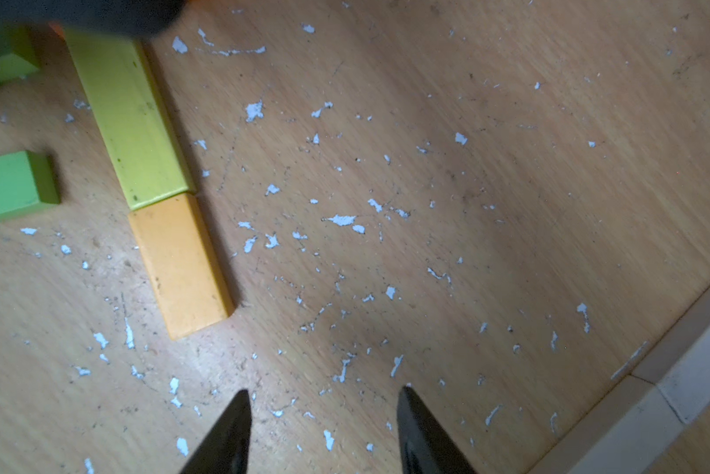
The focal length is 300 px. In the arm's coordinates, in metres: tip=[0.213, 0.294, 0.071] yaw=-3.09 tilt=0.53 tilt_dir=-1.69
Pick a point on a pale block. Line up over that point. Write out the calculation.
Pale block: at (632, 426)
Spot straight below the gripper: (304, 345)
Offset right in the image ≈ 0.178 m
Offset up in the image ≈ -0.039 m
Image right, in the arm's axes = (cos(yaw), sin(yaw)) = (cos(-3.09), sin(-3.09)) = (-0.999, -0.052)
Image up, in the arm's axes = (-sin(yaw), cos(yaw)) = (0.052, -0.999)
Move = offset right × image right + offset up × image up = 0.178 × (-0.999, -0.052) + (-0.039) × (0.052, -0.999) = (-0.180, 0.030) m
New position = tip + move = (0.213, 0.294) + (-0.180, 0.030) = (0.033, 0.324) m
Distance to move = √((-0.180)² + 0.030²) = 0.182 m
Lined up to begin with (within 0.02 m)? 0.182 ≥ 0.02, so no
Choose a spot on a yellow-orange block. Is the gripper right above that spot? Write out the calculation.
Yellow-orange block: at (167, 224)
Spot straight below the gripper: (304, 345)
Offset right in the image ≈ -0.066 m
Offset up in the image ≈ 0.057 m
Image right, in the arm's axes = (cos(yaw), sin(yaw)) = (cos(-3.09), sin(-3.09)) = (-0.999, -0.052)
Image up, in the arm's axes = (-sin(yaw), cos(yaw)) = (0.052, -0.999)
Move = offset right × image right + offset up × image up = -0.066 × (-0.999, -0.052) + 0.057 × (0.052, -0.999) = (0.069, -0.054) m
New position = tip + move = (0.213, 0.294) + (0.069, -0.054) = (0.282, 0.240) m
Distance to move = √(0.069² + (-0.054)²) = 0.088 m
Lined up (within 0.02 m)? 0.088 ≥ 0.02, so no
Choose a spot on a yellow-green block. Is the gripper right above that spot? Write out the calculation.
Yellow-green block: at (120, 87)
Spot straight below the gripper: (304, 345)
Offset right in the image ≈ -0.090 m
Offset up in the image ≈ 0.119 m
Image right, in the arm's axes = (cos(yaw), sin(yaw)) = (cos(-3.09), sin(-3.09)) = (-0.999, -0.052)
Image up, in the arm's axes = (-sin(yaw), cos(yaw)) = (0.052, -0.999)
Move = offset right × image right + offset up × image up = -0.090 × (-0.999, -0.052) + 0.119 × (0.052, -0.999) = (0.096, -0.114) m
New position = tip + move = (0.213, 0.294) + (0.096, -0.114) = (0.309, 0.180) m
Distance to move = √(0.096² + (-0.114)²) = 0.149 m
Lined up (within 0.02 m)? 0.149 ≥ 0.02, so no
